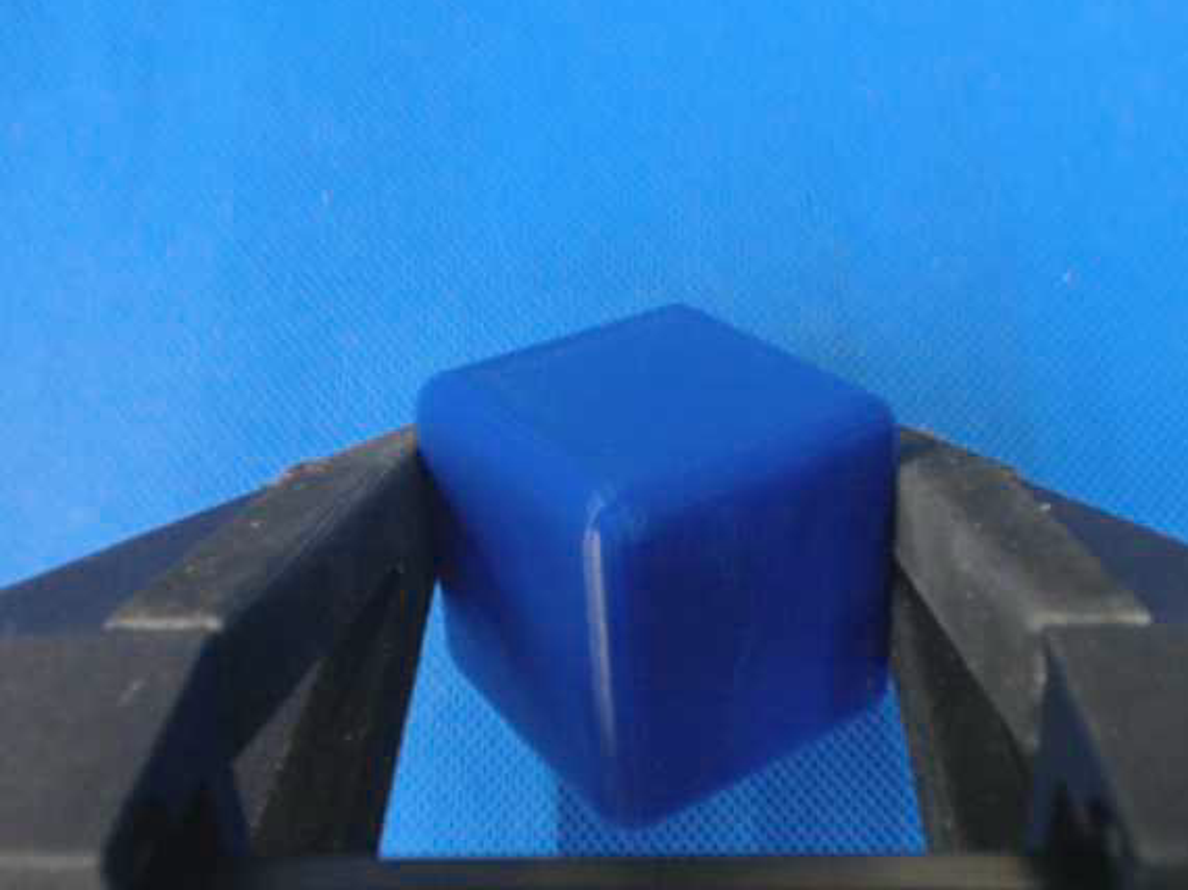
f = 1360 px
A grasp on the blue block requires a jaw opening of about 5.0 cm.
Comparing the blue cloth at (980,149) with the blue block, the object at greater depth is the blue cloth.
